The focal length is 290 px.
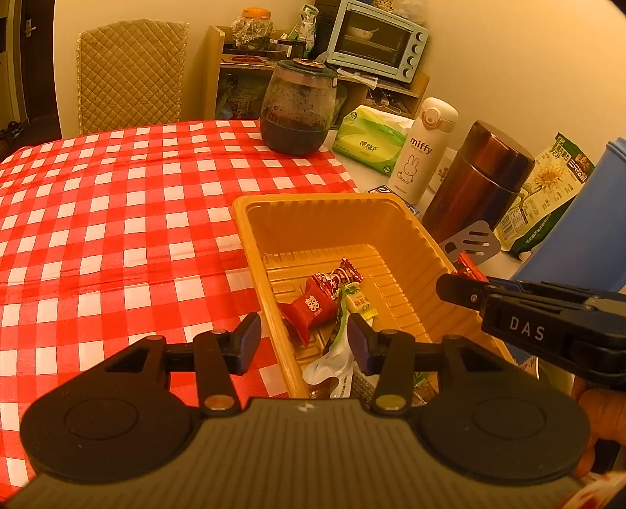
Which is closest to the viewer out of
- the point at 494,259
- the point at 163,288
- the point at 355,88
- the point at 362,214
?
the point at 163,288

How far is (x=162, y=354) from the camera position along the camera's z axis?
0.268 feet

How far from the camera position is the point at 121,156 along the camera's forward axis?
40.5 cm

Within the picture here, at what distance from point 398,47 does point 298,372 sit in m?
1.319

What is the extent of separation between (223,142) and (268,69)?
21.95 inches

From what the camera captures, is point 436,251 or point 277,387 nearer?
point 277,387

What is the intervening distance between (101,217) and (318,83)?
14.96 inches

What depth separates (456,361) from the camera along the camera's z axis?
74 millimetres

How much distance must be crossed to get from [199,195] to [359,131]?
12.96 inches

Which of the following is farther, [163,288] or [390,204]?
[390,204]

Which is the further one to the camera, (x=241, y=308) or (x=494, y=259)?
(x=494, y=259)

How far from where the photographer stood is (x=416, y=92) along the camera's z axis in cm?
113.8

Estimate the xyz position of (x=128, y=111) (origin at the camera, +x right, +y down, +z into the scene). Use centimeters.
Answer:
(-66.5, -51.1, 86.5)

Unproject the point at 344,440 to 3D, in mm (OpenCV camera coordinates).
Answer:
(8, 38, 48)

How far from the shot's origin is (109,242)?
0.939ft

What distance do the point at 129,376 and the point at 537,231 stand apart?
58.8 centimetres

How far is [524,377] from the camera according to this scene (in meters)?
0.057

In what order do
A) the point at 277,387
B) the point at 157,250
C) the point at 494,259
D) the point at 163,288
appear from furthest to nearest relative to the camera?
the point at 494,259
the point at 157,250
the point at 163,288
the point at 277,387

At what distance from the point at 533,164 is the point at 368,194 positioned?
0.823 ft

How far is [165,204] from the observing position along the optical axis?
35.1 centimetres

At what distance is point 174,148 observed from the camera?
0.452 meters

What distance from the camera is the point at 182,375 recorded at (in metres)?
0.216

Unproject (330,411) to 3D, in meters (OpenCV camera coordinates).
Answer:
(0.006, 0.036, 0.058)
